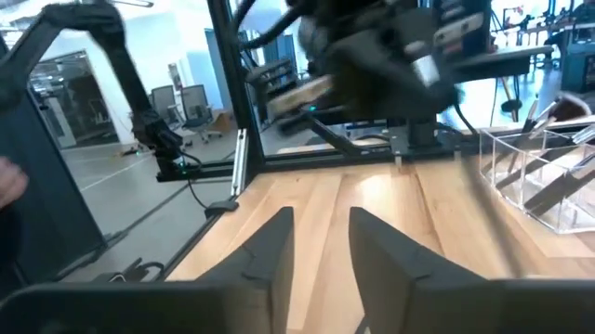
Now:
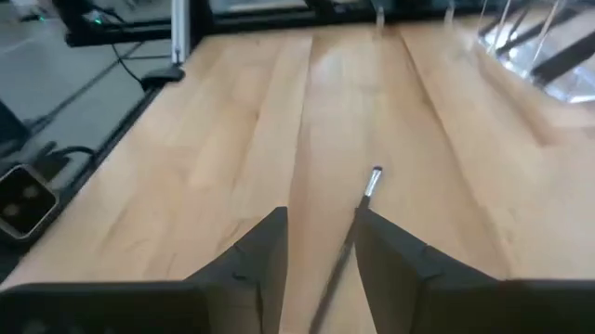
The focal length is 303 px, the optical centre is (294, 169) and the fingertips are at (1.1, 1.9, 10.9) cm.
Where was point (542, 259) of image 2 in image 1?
out of view
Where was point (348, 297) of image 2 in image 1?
out of view
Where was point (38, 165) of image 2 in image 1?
[128, 275]
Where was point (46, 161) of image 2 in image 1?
[133, 273]
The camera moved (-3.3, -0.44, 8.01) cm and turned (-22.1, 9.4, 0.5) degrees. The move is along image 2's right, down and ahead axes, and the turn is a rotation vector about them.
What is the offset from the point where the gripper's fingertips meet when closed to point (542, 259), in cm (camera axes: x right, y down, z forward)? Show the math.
Match in image 1: out of view, so can't triangulate
Depth ≈ 18.3 cm
Right of the camera = (x - centre x) × depth / focal length = (542 - 294) × 18.3 / 303 = 15.0 cm
Down from the camera = (y - centre y) × depth / focal length = (259 - 169) × 18.3 / 303 = 5.4 cm
From the fingertips = (right, down, depth) - fingertips = (15.0, 5.4, 18.3) - (1.1, 1.9, 10.9) = (13.9, 3.5, 7.4) cm
If I closed now, would that point be between the fingertips? no
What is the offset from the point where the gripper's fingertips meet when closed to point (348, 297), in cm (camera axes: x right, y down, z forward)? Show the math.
Match in image 1: out of view, so can't triangulate
Depth ≈ 17.8 cm
Right of the camera = (x - centre x) × depth / focal length = (348 - 294) × 17.8 / 303 = 3.2 cm
Down from the camera = (y - centre y) × depth / focal length = (297 - 169) × 17.8 / 303 = 7.5 cm
From the fingertips = (right, down, depth) - fingertips = (3.2, 7.5, 17.8) - (1.1, 1.9, 10.9) = (2.1, 5.6, 6.9) cm
If I closed now, would that point be between the fingertips? no
